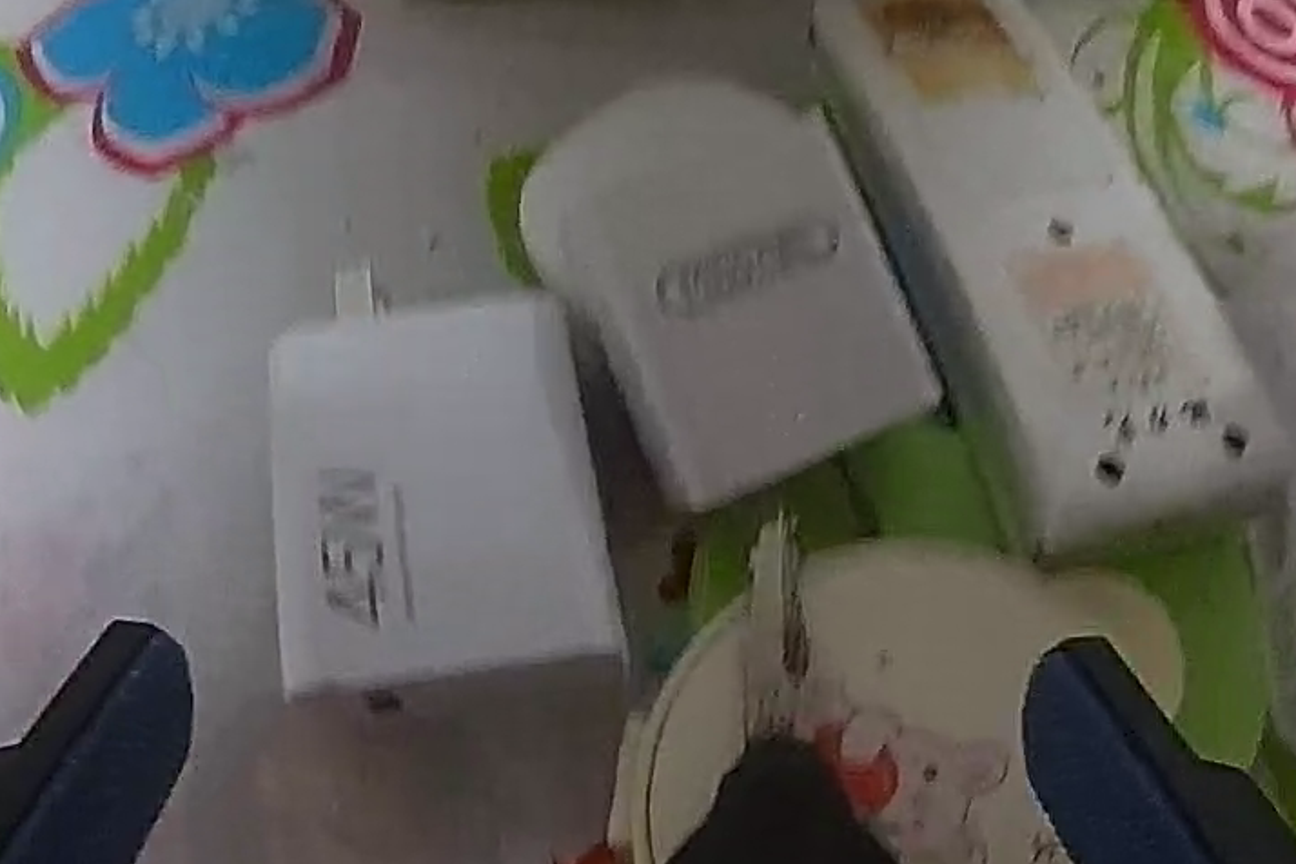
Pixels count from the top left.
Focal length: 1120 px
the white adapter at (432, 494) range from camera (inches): 5.8
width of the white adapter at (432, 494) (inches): 1.8
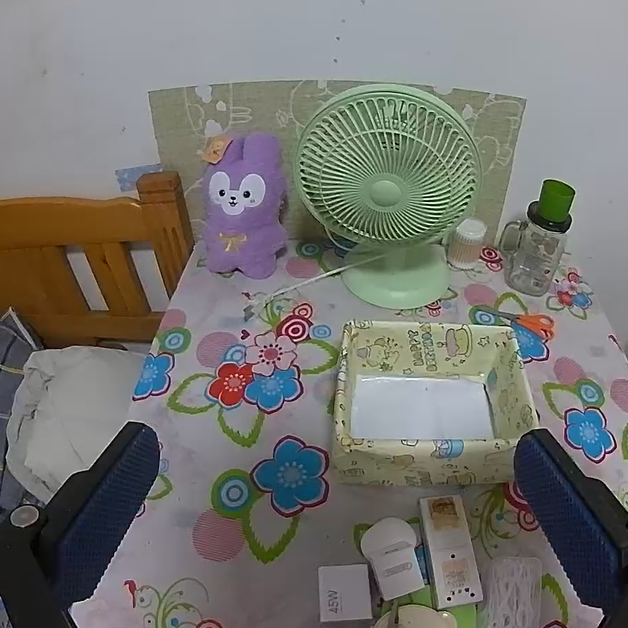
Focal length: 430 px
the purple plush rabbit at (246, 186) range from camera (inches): 24.0
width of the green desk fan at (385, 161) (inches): 8.3
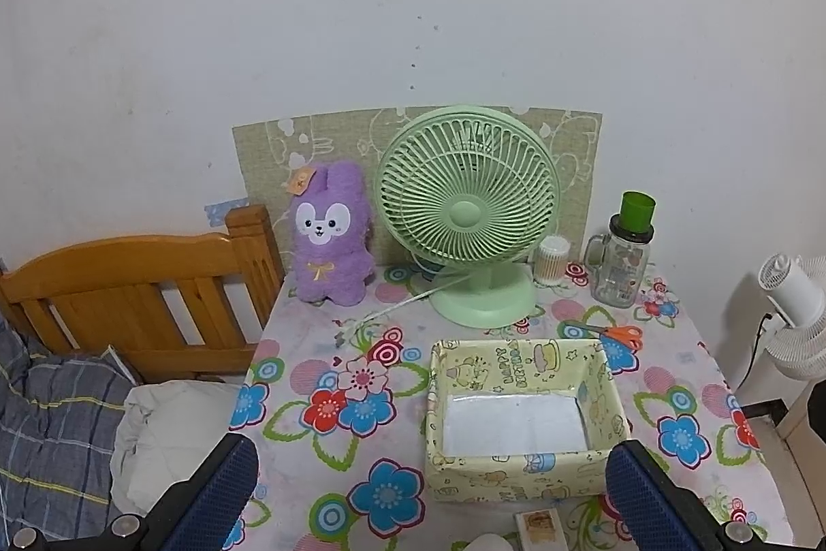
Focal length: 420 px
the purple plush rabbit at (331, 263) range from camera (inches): 24.8
